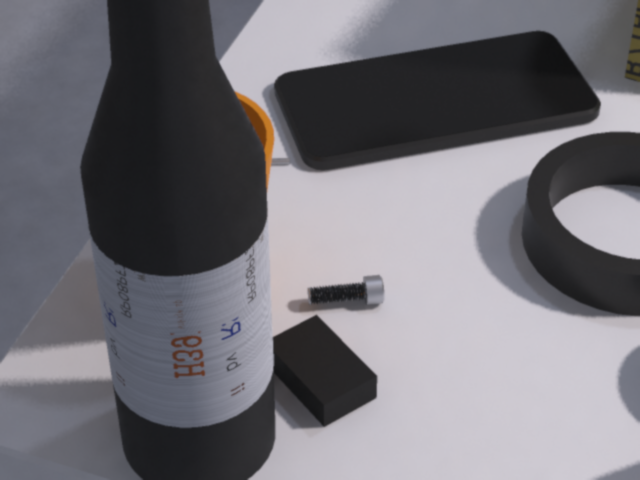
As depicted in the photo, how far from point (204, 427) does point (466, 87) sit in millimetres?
270

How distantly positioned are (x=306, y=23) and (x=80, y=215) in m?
1.190

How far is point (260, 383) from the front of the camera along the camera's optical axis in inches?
20.11

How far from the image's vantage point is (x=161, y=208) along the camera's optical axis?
1.430 feet

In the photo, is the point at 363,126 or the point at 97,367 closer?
the point at 97,367

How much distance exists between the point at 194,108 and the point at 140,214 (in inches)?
1.50

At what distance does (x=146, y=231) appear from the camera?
1.447ft

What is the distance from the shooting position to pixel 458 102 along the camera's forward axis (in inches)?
27.37

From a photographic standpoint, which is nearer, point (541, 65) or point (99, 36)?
point (541, 65)

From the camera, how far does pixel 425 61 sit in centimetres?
72.0

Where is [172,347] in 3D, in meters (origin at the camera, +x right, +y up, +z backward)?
(-0.050, -0.036, -0.476)

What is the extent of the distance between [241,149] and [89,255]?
0.667 feet

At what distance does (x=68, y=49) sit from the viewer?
7.174 ft

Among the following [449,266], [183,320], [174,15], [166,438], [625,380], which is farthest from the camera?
[449,266]

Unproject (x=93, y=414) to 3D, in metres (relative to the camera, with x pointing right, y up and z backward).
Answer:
(-0.090, -0.069, -0.561)

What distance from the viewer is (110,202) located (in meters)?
0.441

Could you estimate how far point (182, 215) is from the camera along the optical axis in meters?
0.437
